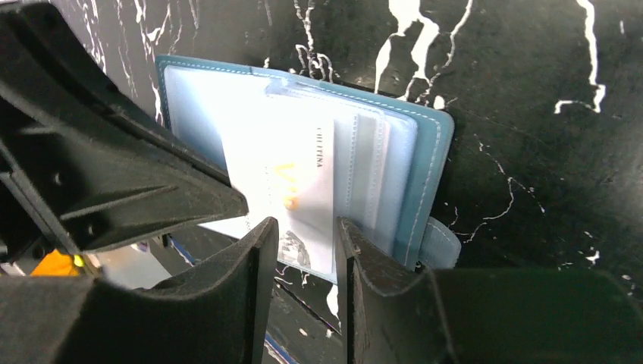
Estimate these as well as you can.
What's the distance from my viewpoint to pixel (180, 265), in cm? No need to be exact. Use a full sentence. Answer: Relative to the camera, pixel (180, 265) sits at a depth of 34 centimetres.
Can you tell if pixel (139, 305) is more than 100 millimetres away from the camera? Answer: no
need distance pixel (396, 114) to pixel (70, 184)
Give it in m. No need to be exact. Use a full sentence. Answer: The straight-line distance between pixel (396, 114) and pixel (70, 184) is 0.14 metres.
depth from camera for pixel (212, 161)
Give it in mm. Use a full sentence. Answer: In camera coordinates, pixel (212, 161) has a depth of 167 millimetres.
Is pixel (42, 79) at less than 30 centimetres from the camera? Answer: yes
